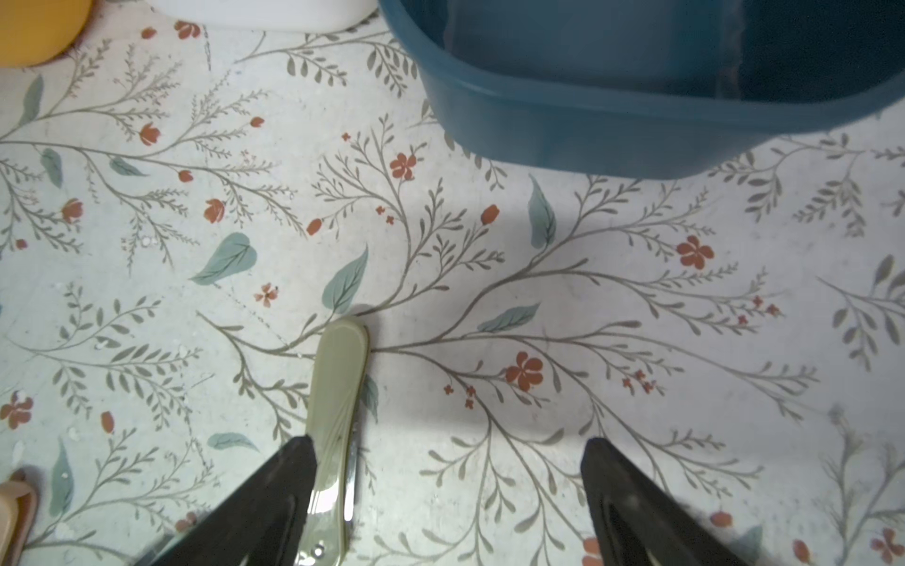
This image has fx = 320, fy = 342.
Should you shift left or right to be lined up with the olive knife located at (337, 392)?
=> left
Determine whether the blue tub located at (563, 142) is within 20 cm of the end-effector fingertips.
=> yes
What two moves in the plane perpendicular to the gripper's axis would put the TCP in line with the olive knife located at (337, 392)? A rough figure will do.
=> Move 5 cm to the left and 2 cm down.
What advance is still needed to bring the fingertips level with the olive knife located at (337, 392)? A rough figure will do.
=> 5 cm ahead.
